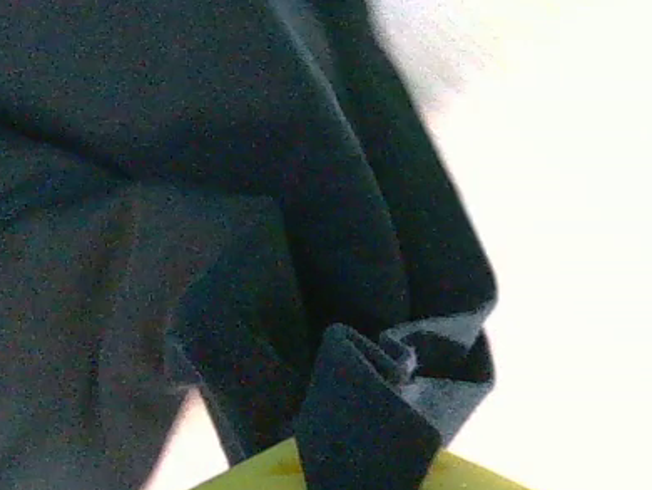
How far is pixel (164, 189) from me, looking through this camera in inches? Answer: Roughly 9.5 inches
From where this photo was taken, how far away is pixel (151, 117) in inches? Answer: Roughly 9.6 inches
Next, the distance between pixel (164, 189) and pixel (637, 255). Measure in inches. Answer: Roughly 6.6 inches
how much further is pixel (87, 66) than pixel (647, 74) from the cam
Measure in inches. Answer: Roughly 1.3 inches
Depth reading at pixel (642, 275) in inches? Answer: Roughly 8.5 inches
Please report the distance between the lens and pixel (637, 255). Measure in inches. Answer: Roughly 8.5 inches
